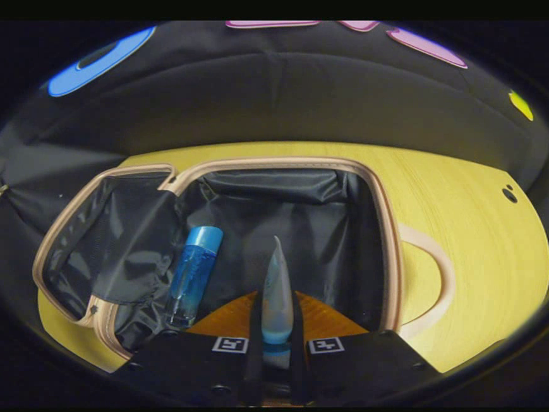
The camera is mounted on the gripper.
depth at point (217, 287) (meters) ... 0.18
point (274, 102) to point (411, 325) depth separation (meters) ... 0.15
sensor-to-point (114, 281) distance (meters) ... 0.12
